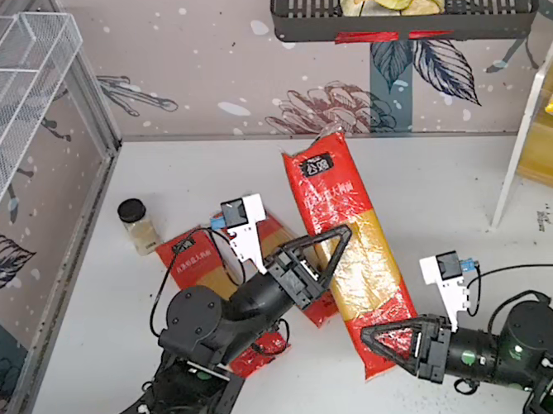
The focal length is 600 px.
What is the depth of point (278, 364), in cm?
91.3
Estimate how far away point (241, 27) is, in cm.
109.5
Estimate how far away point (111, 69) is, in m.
1.15
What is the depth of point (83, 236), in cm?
114.6
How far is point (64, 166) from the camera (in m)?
1.13
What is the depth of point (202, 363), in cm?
60.1
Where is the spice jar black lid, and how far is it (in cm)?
(131, 211), 100.1 cm
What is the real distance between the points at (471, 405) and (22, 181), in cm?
80.5
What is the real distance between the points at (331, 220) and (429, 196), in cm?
45.9
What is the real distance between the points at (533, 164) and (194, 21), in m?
0.65
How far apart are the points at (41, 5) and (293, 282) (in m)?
0.70
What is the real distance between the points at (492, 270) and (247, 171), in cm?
31.8
